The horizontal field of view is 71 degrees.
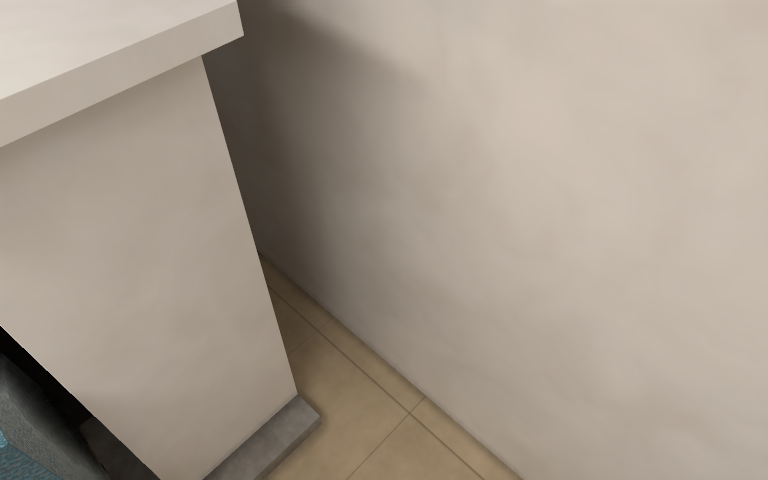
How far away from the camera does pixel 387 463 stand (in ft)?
6.583

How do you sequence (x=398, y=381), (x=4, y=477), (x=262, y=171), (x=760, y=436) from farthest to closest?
(x=398, y=381)
(x=262, y=171)
(x=760, y=436)
(x=4, y=477)

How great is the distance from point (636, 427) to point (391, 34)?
109.7 cm

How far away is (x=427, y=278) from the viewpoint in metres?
1.626

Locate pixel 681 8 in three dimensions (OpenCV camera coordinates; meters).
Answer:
(0.402, -0.313, 0.723)

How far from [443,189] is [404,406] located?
3.774 ft

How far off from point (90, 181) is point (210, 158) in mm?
246

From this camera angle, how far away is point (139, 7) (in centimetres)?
81.4

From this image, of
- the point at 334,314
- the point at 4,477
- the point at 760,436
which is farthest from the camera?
the point at 334,314

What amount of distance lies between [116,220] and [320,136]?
70.0 centimetres

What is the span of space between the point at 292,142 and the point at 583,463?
133.7 cm

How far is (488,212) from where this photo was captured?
1248mm

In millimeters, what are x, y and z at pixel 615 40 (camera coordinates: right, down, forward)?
(351, -302, 811)

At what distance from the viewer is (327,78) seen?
1.400 meters

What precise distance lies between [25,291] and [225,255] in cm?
44.6

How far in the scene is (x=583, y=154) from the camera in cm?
96.9

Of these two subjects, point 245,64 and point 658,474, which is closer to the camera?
point 658,474

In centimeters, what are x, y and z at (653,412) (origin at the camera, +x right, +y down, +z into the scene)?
(62.3, 39.9, 123.7)

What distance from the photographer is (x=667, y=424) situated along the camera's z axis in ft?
4.024

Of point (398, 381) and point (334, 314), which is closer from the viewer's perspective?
point (398, 381)

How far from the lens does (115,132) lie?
37.08 inches

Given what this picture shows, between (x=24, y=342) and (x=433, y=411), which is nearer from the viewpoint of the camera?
(x=24, y=342)

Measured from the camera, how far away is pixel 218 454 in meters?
1.880
